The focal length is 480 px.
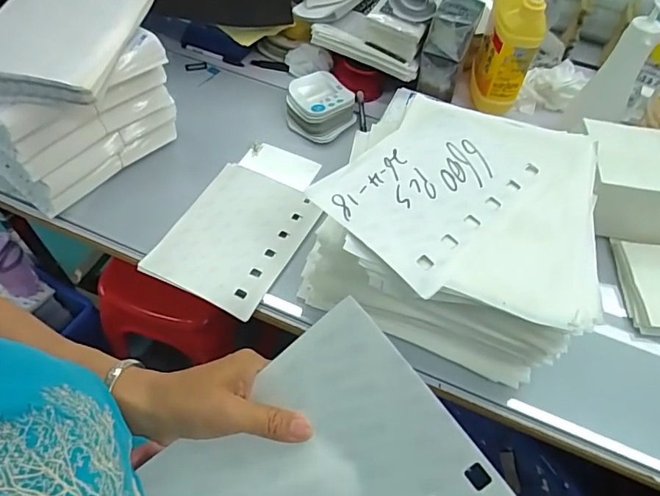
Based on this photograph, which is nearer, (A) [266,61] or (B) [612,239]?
(B) [612,239]

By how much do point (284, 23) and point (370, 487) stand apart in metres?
0.693

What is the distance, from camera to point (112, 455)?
270 mm

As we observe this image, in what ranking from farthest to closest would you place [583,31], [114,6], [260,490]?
1. [583,31]
2. [114,6]
3. [260,490]

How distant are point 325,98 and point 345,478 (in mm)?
597

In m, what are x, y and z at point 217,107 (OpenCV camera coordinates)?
(-0.192, -0.240, 0.817)

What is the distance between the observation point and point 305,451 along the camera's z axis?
33.5 cm

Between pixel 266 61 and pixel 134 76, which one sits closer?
pixel 134 76

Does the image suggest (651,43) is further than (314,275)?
Yes

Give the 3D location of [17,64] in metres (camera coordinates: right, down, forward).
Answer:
(-0.343, -0.201, 0.523)

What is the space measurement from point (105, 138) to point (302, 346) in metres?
0.490

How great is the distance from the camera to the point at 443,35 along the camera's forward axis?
2.446 ft

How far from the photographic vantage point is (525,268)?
457mm

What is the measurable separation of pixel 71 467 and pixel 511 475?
73.8 centimetres

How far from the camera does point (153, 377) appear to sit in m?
0.340

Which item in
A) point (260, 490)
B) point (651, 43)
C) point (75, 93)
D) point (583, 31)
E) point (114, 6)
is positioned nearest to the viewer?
point (260, 490)

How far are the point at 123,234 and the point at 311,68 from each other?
0.422 m

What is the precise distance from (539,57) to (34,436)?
39.06 inches

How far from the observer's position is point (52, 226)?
66.6 centimetres

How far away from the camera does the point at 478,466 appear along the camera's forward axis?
312 mm

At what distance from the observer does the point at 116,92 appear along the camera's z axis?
25.39 inches

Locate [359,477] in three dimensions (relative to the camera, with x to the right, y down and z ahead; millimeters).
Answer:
(20, 158, 327)

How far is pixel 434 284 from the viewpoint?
44.4 centimetres
